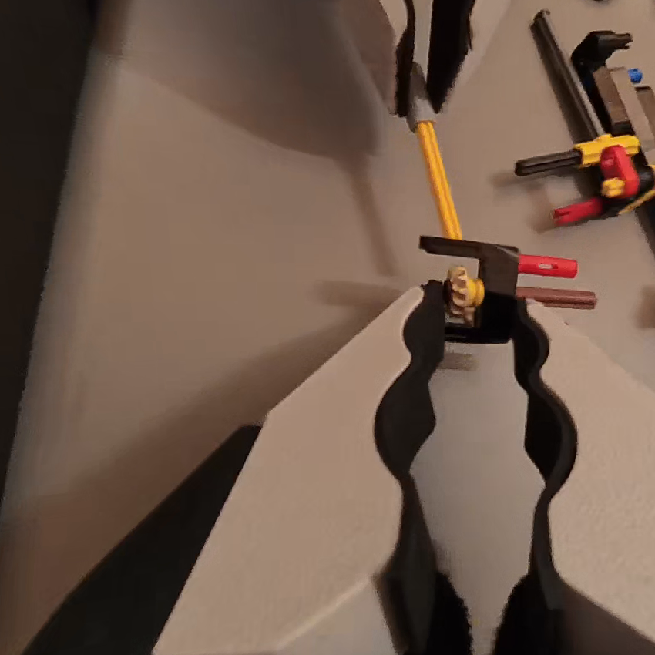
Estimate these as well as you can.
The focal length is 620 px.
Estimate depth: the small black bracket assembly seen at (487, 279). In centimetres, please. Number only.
14.0
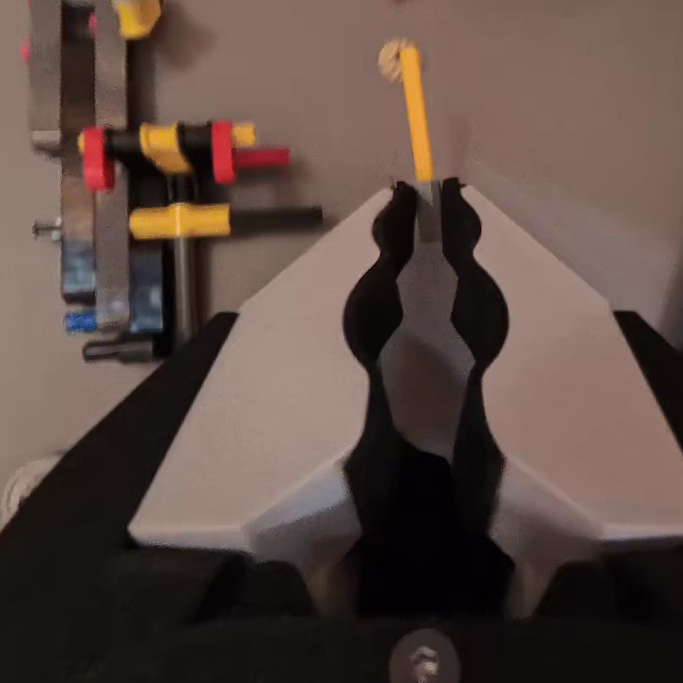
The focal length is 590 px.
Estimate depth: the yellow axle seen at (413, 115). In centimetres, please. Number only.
14.8
